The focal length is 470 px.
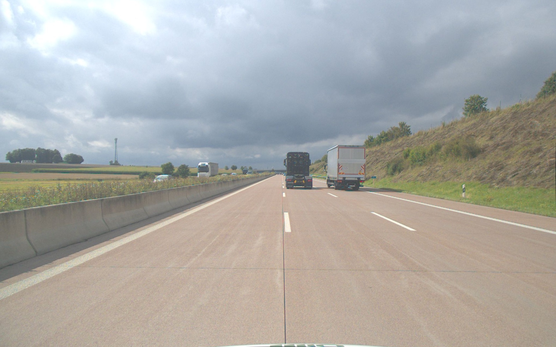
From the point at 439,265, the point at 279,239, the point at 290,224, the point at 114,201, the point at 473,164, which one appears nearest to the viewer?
the point at 439,265

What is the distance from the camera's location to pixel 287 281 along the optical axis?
6624 millimetres

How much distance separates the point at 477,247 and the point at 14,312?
851 centimetres

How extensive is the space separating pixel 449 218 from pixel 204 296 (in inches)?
498

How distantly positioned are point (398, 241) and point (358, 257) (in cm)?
247

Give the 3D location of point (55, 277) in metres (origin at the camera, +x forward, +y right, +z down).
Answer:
(6.69, -3.25, 1.46)

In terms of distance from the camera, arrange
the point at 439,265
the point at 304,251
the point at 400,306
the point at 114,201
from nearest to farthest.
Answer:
the point at 400,306 < the point at 439,265 < the point at 304,251 < the point at 114,201

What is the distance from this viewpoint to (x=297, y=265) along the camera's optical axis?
25.4ft

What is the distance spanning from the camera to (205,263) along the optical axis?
25.7 ft

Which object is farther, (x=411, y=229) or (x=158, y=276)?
(x=411, y=229)

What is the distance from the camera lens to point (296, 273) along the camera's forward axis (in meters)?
7.19

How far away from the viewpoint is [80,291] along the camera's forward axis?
595cm

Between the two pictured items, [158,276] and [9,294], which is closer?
[9,294]

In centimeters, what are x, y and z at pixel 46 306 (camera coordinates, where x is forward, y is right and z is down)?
(532, -268, 148)

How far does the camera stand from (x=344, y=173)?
41.1 metres

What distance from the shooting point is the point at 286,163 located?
4851cm

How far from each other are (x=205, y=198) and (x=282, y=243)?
1698cm

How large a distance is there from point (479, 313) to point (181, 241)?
667cm

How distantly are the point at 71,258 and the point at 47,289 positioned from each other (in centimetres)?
222

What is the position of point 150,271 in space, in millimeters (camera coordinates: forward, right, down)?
(7193, -2039, 1481)

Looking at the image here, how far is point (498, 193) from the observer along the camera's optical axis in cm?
3043

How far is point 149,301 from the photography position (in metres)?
5.48

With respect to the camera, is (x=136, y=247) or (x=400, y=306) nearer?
(x=400, y=306)
